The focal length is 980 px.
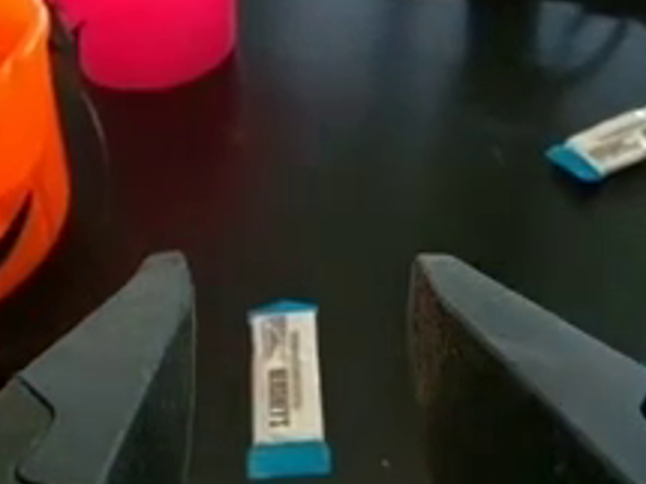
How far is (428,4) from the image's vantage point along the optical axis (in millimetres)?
675

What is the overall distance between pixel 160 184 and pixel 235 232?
63 mm

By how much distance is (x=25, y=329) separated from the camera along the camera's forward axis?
476 millimetres

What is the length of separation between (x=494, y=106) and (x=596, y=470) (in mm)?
531

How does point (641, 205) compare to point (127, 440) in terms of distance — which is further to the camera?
point (641, 205)

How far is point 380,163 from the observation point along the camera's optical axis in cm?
55.1

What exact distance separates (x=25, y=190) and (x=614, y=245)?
283 millimetres

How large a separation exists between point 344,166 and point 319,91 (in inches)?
3.01

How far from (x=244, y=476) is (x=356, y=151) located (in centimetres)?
21.8

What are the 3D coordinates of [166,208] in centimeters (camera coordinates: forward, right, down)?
(53.8, -8.8, -1.9)

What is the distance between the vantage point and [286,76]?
24.54 inches

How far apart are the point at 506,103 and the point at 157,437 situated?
0.527 meters

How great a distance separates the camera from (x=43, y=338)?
0.472 meters

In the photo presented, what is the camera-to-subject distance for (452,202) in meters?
0.524

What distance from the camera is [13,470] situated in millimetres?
61

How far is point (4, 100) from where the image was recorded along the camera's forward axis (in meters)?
0.409

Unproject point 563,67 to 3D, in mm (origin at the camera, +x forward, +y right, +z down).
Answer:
(606, 143, -107)

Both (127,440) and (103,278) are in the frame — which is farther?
(103,278)

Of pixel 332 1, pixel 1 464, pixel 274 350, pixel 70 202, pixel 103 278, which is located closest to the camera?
pixel 1 464

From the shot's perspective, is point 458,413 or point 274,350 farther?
point 274,350

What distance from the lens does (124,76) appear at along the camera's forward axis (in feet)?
2.027

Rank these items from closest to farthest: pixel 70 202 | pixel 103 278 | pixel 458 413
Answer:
1. pixel 458 413
2. pixel 103 278
3. pixel 70 202

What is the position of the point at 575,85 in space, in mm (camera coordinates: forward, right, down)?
(592, 146, -93)
